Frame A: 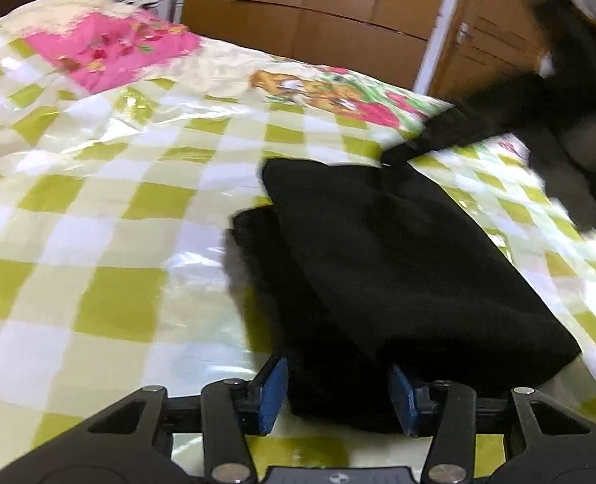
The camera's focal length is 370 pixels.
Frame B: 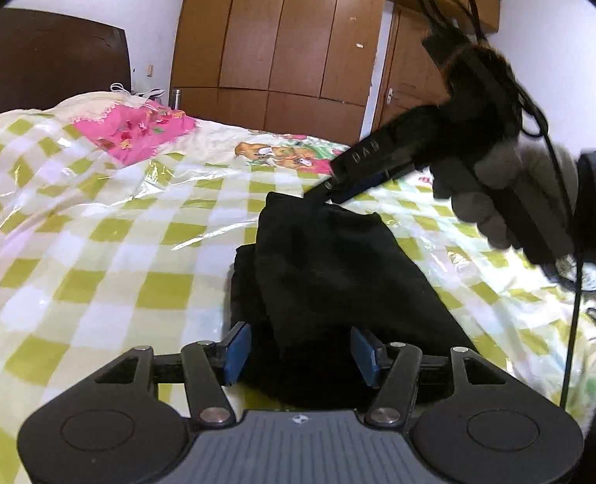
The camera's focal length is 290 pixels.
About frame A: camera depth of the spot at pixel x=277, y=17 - 77 in
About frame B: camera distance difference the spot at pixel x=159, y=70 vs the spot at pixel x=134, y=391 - 67 in
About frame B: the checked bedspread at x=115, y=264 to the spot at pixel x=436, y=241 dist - 20 in
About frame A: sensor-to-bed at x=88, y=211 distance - 11 in
